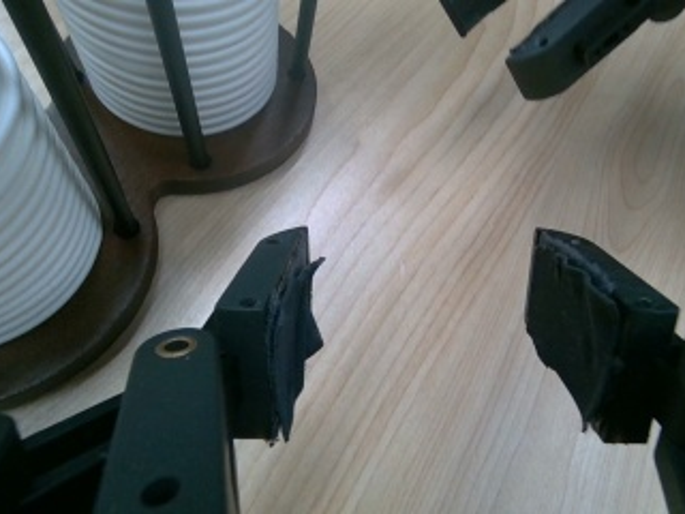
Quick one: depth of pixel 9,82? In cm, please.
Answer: Depth: 11.1 cm.
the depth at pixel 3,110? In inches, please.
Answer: 4.3 in.
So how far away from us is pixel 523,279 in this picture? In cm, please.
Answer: Roughly 19.6 cm from the viewpoint.
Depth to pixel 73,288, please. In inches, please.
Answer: Maybe 6.0 in.
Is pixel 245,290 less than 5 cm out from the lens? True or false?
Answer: false
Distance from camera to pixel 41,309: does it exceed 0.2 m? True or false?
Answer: false
